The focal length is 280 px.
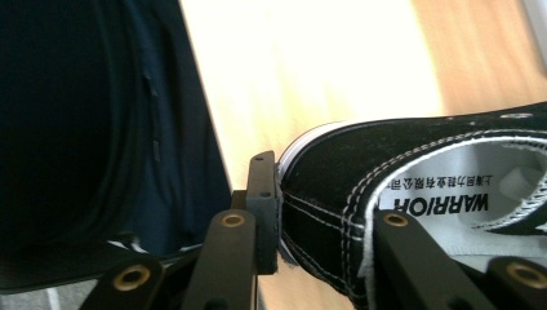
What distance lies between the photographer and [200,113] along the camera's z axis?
0.272 m

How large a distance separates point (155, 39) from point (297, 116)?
0.151m

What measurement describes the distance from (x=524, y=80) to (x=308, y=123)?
17.2cm

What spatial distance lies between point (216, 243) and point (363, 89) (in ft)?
0.583

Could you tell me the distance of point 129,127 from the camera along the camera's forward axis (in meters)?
0.242

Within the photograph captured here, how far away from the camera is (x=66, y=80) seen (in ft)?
0.611

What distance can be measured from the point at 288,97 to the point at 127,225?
0.204 metres

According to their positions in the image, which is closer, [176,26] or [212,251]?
[212,251]

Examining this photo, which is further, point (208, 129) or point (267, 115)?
point (208, 129)

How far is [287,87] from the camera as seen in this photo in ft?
0.672

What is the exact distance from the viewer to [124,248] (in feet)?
0.943

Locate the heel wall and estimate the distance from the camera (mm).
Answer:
(323, 213), 81 mm

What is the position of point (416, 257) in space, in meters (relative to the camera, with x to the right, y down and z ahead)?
(0.031, 0.022, 0.060)

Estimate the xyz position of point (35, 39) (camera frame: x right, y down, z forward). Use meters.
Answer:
(-0.142, -0.070, 0.166)

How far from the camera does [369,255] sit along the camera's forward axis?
0.070 metres

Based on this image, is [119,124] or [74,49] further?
[119,124]

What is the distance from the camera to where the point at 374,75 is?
209 millimetres

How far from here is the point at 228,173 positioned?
0.200 m
